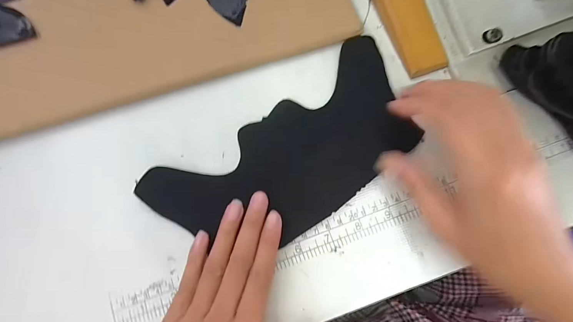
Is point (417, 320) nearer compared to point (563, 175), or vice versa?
point (563, 175)

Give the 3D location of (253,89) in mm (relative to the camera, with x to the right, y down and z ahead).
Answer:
(-28, -61, 262)

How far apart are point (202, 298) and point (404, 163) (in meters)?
0.169

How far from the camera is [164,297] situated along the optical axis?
23.5cm

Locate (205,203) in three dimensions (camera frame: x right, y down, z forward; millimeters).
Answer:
(-63, 34, 242)

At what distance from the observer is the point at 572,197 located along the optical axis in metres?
0.246

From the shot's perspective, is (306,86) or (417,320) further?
(417,320)

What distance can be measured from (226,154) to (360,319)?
0.231 metres

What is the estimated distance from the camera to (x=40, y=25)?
0.271m

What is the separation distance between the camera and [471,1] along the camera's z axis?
252 millimetres

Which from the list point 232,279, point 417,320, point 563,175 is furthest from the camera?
point 417,320

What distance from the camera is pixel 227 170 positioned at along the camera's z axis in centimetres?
25.0

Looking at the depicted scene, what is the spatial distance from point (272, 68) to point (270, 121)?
0.048 metres

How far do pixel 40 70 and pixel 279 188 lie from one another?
0.744 ft

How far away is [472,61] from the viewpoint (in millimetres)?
255

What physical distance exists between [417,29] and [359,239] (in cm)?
18.2

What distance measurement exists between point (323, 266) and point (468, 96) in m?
0.153

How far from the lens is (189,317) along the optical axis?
0.683 feet

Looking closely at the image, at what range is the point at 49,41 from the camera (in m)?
0.267

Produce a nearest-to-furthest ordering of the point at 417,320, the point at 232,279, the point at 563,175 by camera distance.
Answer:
the point at 232,279 < the point at 563,175 < the point at 417,320

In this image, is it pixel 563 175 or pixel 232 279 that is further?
pixel 563 175

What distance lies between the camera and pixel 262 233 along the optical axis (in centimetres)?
22.9

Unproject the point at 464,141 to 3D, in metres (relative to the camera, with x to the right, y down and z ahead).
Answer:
(0.101, -0.011, 0.175)
